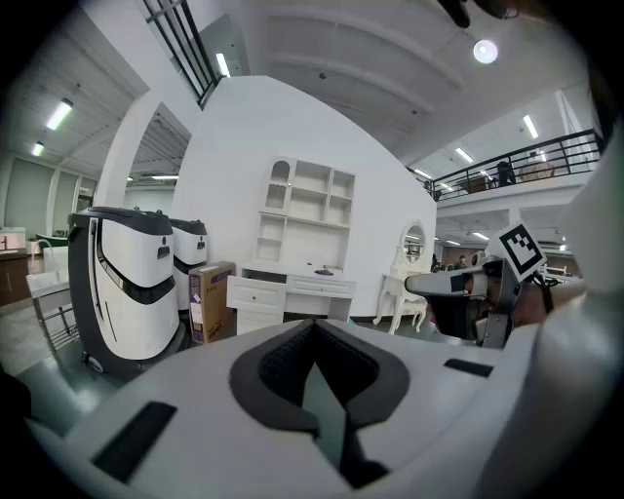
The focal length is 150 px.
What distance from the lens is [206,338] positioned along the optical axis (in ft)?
3.283

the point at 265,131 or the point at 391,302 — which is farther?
the point at 391,302

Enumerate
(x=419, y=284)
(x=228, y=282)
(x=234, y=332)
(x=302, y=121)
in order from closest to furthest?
1. (x=419, y=284)
2. (x=228, y=282)
3. (x=234, y=332)
4. (x=302, y=121)

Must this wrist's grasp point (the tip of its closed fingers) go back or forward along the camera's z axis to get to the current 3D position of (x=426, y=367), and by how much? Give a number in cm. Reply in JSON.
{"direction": "back", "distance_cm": 6.6}

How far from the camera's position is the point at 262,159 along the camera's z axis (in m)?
1.607

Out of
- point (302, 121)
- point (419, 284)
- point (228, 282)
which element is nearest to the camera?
point (419, 284)

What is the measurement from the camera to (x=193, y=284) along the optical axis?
3.172 feet

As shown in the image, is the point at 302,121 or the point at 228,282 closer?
the point at 228,282

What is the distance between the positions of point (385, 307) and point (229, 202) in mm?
2542

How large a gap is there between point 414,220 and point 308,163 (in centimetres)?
171.5

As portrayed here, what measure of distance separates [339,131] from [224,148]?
156.5 centimetres

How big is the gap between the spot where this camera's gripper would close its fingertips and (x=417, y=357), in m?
0.074

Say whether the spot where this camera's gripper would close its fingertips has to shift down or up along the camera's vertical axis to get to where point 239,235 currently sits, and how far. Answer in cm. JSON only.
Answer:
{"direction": "up", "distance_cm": 22.4}

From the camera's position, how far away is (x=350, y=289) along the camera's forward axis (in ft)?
4.043

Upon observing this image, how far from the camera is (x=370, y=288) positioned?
75.12 inches

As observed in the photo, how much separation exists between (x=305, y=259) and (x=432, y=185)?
15.656 ft

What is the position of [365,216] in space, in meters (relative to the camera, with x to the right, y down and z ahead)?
(0.697, -0.427, 1.814)

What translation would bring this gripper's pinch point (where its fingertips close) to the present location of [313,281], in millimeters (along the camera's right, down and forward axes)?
(11, 204, 1074)

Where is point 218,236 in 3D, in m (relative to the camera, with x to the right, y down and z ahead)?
(-1.112, -0.163, 1.604)

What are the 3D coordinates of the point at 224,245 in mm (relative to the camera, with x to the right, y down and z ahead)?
(-1035, -56, 1618)

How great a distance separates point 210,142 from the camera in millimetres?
1499

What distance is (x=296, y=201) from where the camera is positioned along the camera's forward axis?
5.560 feet

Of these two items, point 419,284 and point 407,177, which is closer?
point 419,284

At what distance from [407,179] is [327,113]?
1534 mm

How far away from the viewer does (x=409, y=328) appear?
177.2 cm

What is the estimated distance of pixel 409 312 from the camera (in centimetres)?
207.2

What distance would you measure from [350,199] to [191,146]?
2.290 metres
